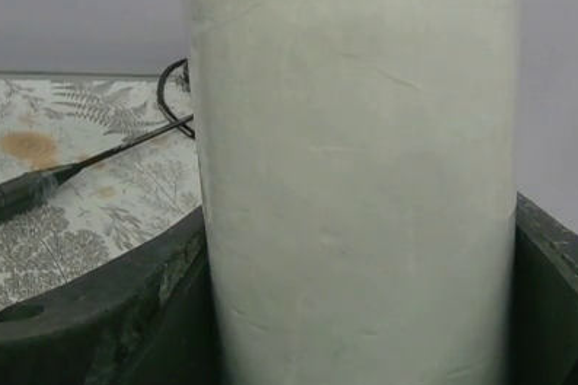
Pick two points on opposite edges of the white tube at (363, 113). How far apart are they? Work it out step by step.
Real span ≈ 5.0 cm
Edges: (195, 113), (511, 113)
Span in pixels = 511 - 195 = 316 px
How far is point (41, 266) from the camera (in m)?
0.440
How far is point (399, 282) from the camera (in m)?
0.095
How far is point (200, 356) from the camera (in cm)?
10.0
